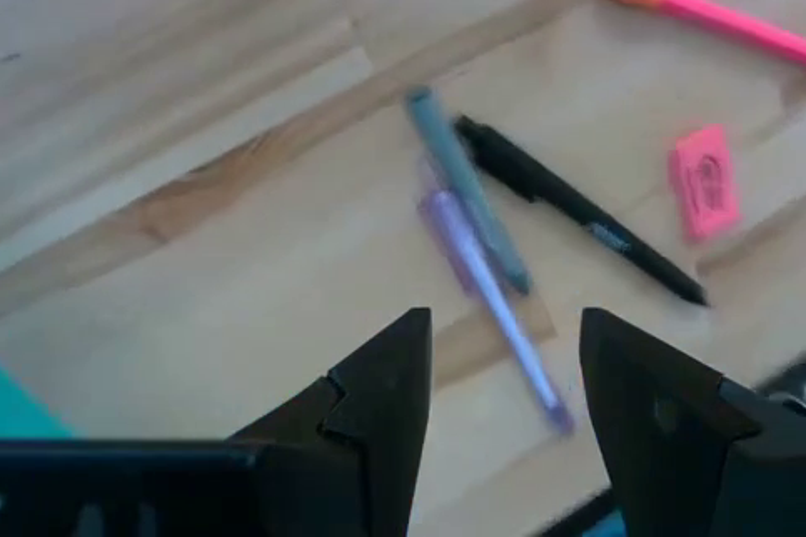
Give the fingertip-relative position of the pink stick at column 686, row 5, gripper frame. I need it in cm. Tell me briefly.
The fingertips need to go 7 cm right, 7 cm up and 11 cm forward.
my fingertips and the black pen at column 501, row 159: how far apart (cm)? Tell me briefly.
9 cm in a straight line.
